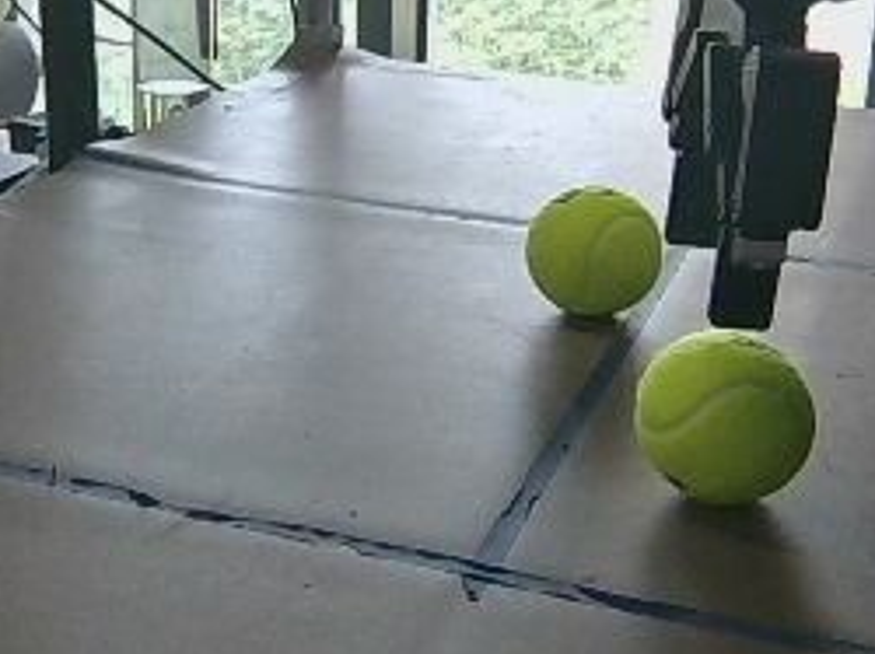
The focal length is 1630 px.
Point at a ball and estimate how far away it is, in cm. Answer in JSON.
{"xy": [726, 410], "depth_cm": 60.3}
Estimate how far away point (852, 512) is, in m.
0.629
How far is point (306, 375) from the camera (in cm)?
74.7
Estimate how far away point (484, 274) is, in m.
0.881
